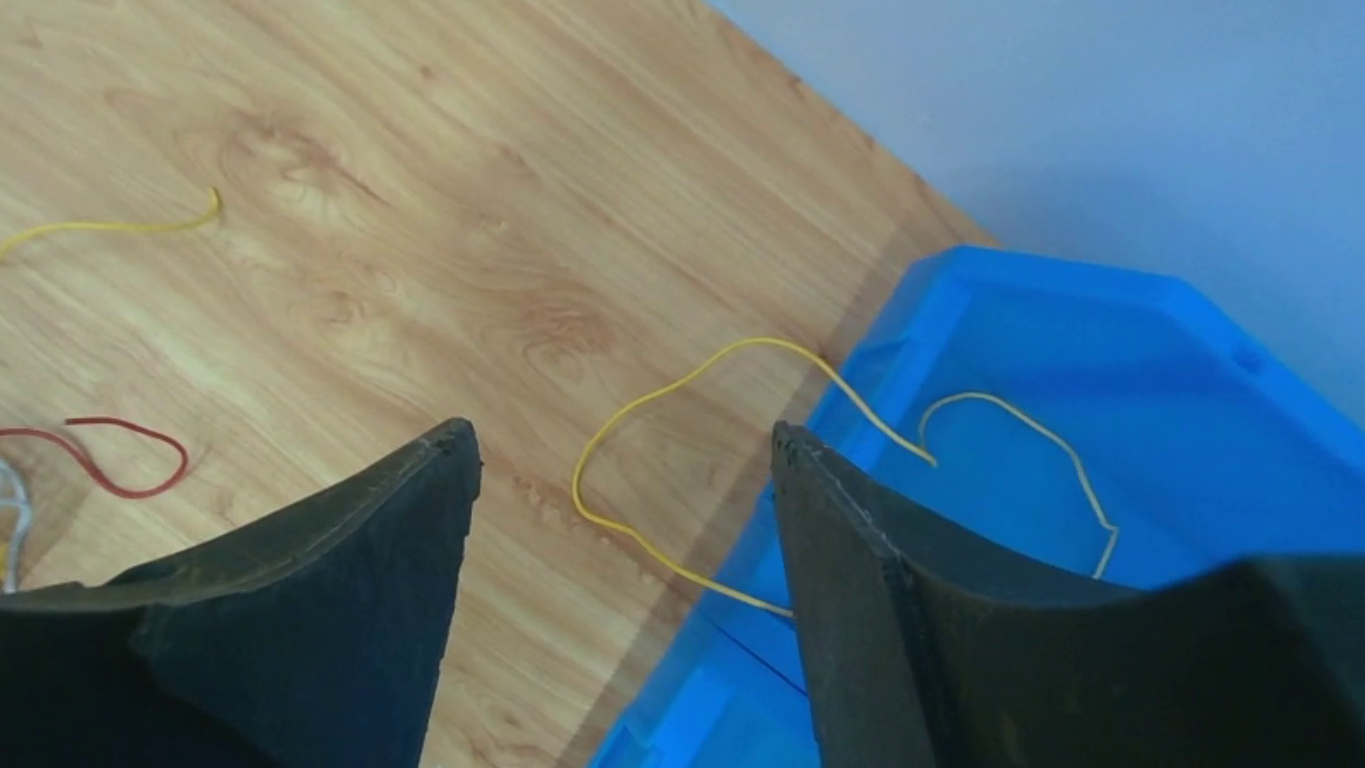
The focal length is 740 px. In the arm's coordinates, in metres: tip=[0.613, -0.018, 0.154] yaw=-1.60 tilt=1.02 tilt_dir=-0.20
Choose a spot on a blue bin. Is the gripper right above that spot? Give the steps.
Blue bin: pixel (1238, 472)
Spot straight below the gripper: (549, 440)
Error right in the picture ≈ 0.224 m
Error up in the picture ≈ -0.010 m
Picture right, in the arm's axes = (cos(yaw), sin(yaw)) = (cos(-1.60), sin(-1.60)) = (-0.029, -1.000)
Picture up, in the arm's axes = (-sin(yaw), cos(yaw)) = (1.000, -0.029)
Move = error right * picture right + error up * picture up = 0.224 * (-0.029, -1.000) + (-0.010) * (1.000, -0.029) = (-0.016, -0.224) m
Goal = tip + move = (0.613, -0.018) + (-0.016, -0.224) = (0.597, -0.242) m
Distance to move = sqrt((-0.016)^2 + (-0.224)^2) = 0.225 m
Lined up (within 0.02 m)? 0.225 >= 0.02, so no
